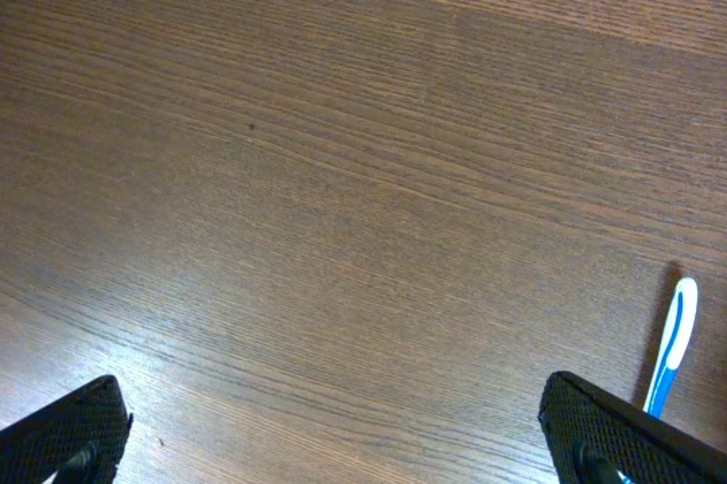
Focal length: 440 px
Input: What is the fingertip distance to the toothbrush at column 683, row 307? (in inches) Just the number.
Output: 9
